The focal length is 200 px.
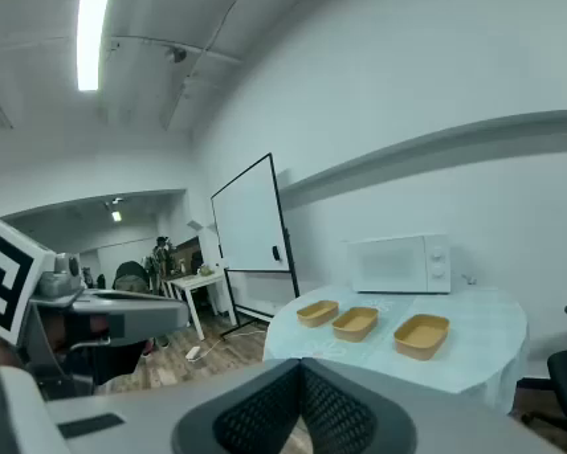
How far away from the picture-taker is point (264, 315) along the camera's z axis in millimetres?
2321

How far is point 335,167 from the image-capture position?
1.281 metres

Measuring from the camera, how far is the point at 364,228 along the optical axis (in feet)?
4.200

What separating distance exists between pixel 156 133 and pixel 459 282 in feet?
13.183

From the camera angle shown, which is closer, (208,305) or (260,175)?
(260,175)

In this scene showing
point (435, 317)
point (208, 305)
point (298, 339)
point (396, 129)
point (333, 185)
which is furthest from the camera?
point (208, 305)

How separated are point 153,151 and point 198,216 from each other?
4.098ft

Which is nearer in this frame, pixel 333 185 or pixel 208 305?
pixel 333 185

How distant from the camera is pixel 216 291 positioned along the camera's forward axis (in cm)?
303.1

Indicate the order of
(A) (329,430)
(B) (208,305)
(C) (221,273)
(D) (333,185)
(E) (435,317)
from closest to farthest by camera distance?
(A) (329,430)
(E) (435,317)
(D) (333,185)
(C) (221,273)
(B) (208,305)

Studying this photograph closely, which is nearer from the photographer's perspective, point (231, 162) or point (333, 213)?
point (333, 213)

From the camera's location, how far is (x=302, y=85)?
4.544ft

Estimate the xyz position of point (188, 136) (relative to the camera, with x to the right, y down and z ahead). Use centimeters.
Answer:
(-162.7, -157.5, 328.0)

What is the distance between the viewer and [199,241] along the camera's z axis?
339.2 cm

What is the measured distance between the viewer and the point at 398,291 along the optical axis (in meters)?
0.764

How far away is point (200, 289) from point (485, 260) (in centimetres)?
384.9

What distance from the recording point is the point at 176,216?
423.0 centimetres

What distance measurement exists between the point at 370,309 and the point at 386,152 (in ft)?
2.996

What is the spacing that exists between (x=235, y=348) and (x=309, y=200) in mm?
1728

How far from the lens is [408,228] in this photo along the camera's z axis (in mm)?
1056

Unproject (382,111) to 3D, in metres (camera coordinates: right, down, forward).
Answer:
(0.519, -0.654, 0.976)

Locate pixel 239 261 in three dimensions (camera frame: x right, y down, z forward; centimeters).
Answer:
(-46.5, 34.9, 204.5)

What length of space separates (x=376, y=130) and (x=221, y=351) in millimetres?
2413
